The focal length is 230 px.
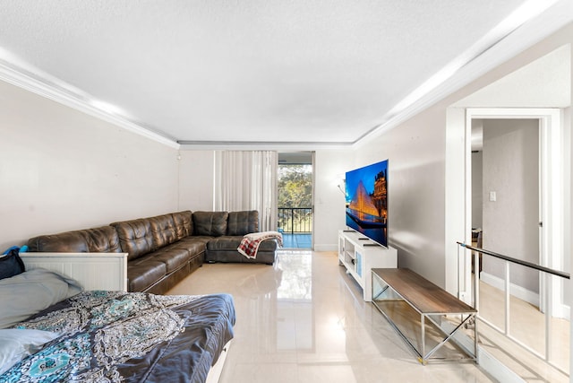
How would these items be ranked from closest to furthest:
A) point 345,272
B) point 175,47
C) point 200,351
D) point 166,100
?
1. point 200,351
2. point 175,47
3. point 166,100
4. point 345,272

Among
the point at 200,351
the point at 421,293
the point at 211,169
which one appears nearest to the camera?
the point at 200,351

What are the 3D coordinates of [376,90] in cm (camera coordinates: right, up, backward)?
(99, 112, -259)

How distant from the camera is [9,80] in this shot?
83.0 inches

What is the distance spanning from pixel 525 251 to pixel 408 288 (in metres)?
1.73

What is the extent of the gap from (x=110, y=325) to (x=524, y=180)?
168 inches

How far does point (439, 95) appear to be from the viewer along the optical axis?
8.06 ft

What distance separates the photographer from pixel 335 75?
226cm

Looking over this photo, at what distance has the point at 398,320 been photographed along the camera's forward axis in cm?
246

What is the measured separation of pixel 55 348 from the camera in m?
1.20

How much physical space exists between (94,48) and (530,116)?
4095 millimetres

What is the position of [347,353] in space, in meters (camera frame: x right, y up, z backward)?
(0.51, -1.35, -1.95)

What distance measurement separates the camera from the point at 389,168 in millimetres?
3707

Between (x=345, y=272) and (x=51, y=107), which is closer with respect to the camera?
(x=51, y=107)

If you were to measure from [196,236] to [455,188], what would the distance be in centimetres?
453

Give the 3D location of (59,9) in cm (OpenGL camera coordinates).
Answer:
(-138, 110, -142)

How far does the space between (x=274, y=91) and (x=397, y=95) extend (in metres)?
1.43

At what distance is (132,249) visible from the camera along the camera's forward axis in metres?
3.15

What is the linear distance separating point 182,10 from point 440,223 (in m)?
2.88

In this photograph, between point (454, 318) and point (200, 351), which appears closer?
point (200, 351)

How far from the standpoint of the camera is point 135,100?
2.90m

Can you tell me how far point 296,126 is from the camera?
158 inches

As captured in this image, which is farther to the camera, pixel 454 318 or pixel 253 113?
pixel 253 113
